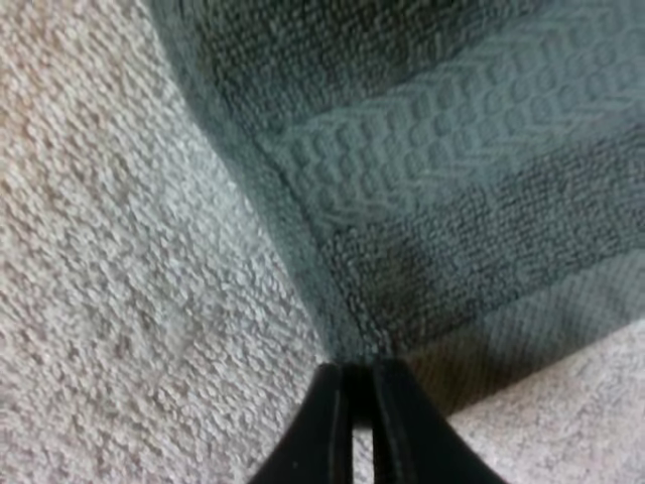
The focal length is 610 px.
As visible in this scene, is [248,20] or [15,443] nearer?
[248,20]

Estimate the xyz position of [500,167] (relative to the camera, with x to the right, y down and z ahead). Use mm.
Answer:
(30, -15, 112)

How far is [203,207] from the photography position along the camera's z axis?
0.12 meters

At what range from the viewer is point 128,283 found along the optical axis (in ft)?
0.40

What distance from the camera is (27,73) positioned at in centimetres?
11.3

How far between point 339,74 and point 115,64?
43mm

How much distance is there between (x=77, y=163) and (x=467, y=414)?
8.9 cm

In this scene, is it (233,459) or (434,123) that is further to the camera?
(233,459)

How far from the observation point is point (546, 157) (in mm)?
112

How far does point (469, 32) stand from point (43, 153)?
0.08 m

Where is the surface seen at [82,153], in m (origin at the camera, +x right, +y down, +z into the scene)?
(-0.048, -0.019, 0.117)

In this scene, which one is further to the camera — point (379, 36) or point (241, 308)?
point (241, 308)

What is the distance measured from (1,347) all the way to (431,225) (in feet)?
0.29

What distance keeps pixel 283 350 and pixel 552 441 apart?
6.7 cm

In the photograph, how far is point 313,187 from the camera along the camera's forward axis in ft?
0.35

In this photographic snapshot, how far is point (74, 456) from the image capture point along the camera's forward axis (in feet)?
0.42

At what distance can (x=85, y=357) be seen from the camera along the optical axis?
12.5 cm

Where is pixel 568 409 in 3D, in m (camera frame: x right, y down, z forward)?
(0.054, 0.036, 0.143)

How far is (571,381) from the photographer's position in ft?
0.45

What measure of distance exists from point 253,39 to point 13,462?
98mm

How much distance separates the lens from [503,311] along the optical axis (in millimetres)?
117
